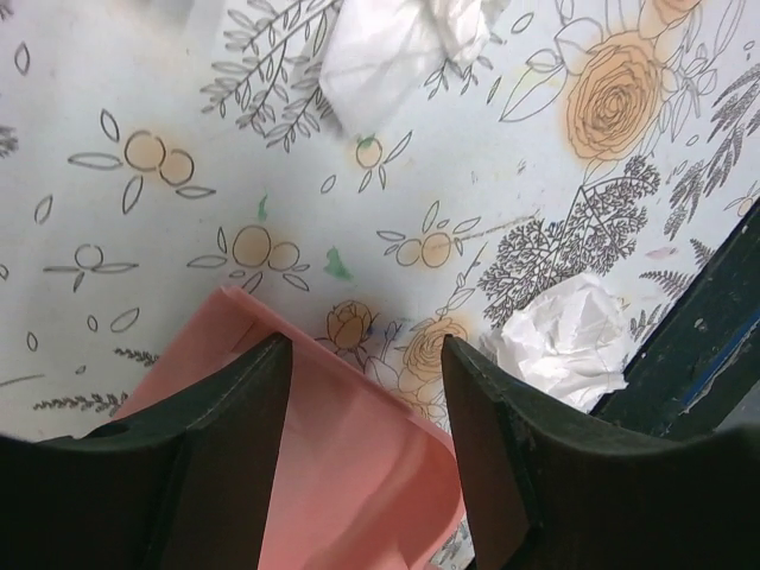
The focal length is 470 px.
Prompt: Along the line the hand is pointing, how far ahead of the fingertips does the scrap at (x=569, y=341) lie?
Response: About 3.0 cm

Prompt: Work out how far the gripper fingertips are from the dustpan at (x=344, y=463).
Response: About 6.6 cm

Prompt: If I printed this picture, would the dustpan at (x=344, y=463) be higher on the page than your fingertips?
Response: No

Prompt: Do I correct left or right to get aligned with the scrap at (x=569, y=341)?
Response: Right

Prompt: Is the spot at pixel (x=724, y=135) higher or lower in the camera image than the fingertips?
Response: Higher

